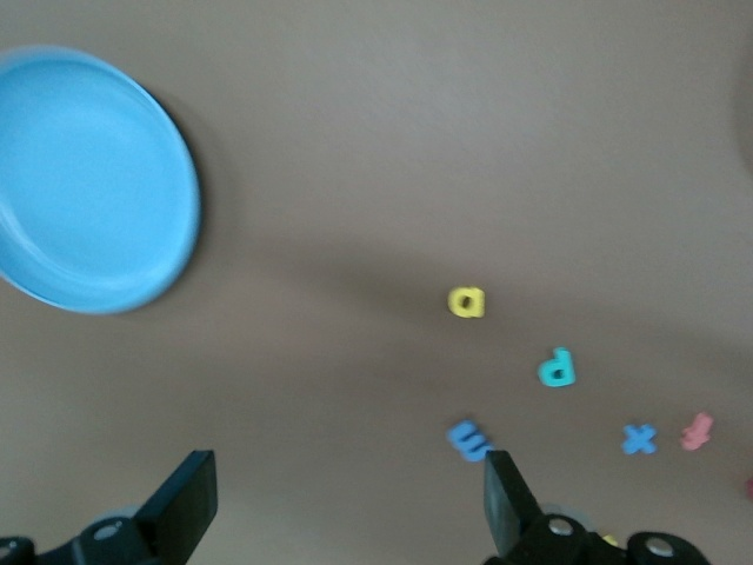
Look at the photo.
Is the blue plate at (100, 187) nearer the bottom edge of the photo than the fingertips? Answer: no
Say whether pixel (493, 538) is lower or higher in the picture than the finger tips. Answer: lower
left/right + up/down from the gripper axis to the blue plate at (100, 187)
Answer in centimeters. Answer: left by 21.7cm and up by 12.5cm
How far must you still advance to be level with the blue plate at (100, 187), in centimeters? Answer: around 21.4cm
